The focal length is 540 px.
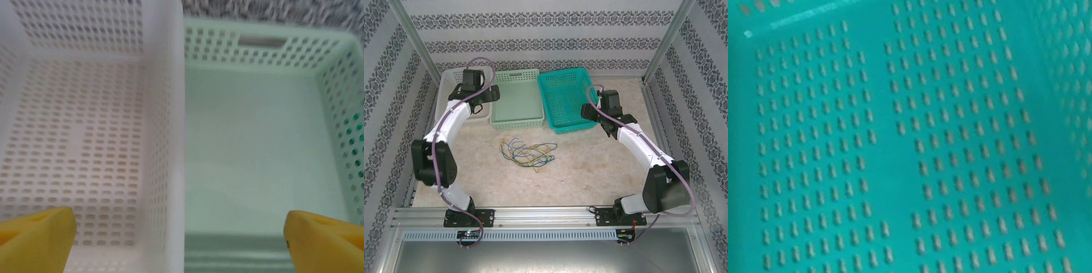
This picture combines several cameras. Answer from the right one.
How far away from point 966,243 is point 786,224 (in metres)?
0.108

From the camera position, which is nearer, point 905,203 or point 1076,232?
point 1076,232

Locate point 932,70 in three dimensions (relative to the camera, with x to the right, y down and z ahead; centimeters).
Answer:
(1.4, -3.9, 33.8)

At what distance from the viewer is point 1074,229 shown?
0.262m

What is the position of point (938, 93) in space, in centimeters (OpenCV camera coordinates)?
(1.8, -2.5, 33.0)

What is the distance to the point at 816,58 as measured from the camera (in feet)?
1.221

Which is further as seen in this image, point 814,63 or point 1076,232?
point 814,63

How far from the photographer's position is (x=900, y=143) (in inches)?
12.58

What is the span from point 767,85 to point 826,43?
0.156 feet

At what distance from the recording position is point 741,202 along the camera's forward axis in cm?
33.5

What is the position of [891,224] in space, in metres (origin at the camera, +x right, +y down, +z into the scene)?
(-0.010, 0.048, 0.296)

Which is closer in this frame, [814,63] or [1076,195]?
[1076,195]

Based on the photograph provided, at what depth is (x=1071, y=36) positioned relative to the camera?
24.6cm

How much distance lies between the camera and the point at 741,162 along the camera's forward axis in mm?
349

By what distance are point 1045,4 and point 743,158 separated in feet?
0.664

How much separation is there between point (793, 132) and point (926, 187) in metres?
0.097

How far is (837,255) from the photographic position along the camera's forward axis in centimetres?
29.7

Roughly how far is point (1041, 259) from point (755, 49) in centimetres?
24.6

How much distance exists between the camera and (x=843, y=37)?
14.71 inches

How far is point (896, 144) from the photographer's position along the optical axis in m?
0.320

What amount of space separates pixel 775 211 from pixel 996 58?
15.9 cm

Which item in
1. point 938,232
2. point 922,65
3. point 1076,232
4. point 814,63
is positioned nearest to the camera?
point 1076,232

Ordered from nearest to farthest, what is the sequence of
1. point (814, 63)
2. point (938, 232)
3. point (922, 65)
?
point (938, 232) → point (922, 65) → point (814, 63)
